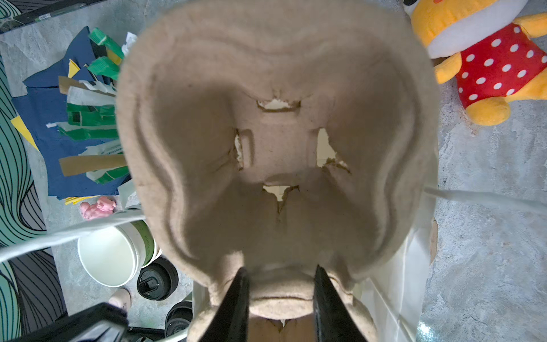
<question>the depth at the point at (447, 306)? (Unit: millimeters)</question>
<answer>347</answer>
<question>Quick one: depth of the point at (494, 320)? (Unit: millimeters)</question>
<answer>336</answer>
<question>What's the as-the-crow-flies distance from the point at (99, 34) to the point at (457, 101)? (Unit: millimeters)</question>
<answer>448</answer>
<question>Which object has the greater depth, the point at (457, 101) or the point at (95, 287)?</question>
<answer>point at (95, 287)</answer>
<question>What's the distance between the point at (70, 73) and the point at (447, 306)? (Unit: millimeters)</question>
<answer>790</answer>
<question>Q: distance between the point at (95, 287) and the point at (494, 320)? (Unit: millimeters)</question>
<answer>881</answer>
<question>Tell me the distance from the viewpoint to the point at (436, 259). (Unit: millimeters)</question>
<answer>340</answer>
